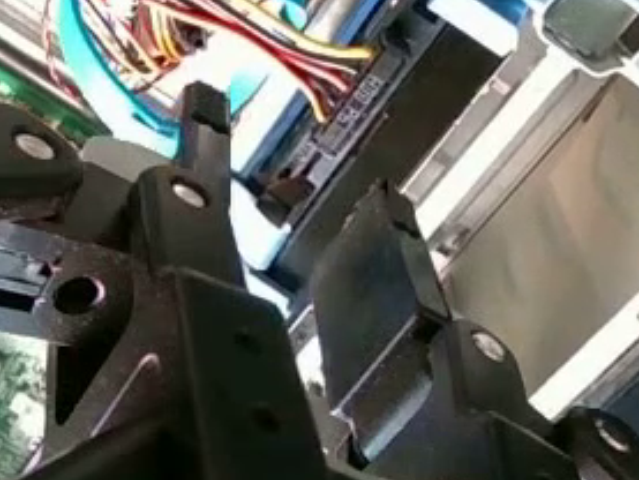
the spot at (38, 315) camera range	4.1 inches
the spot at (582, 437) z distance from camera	4.8 inches
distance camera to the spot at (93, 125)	13.4 inches
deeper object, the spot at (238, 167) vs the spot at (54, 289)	the spot at (238, 167)
